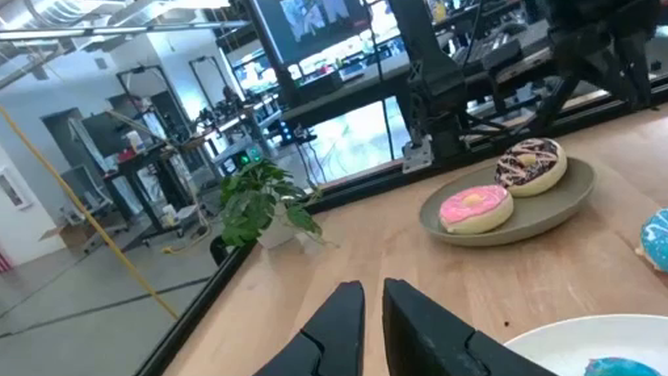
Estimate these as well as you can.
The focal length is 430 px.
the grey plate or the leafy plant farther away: the leafy plant
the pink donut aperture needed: 3.0 in
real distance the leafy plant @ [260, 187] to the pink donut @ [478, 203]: 13.4 in
